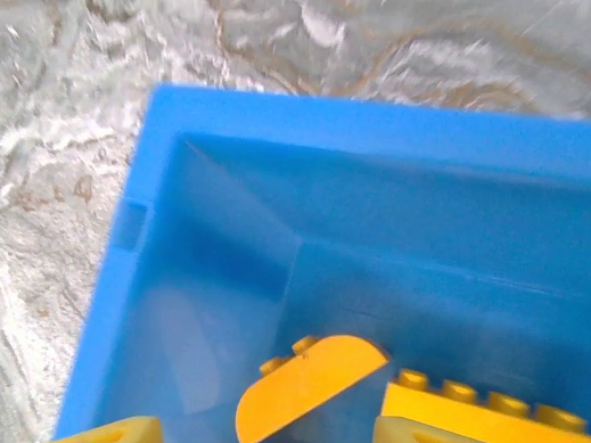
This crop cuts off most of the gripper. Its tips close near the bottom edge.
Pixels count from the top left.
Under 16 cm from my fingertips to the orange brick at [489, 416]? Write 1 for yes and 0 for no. 1
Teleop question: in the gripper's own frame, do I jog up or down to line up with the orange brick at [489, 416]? down
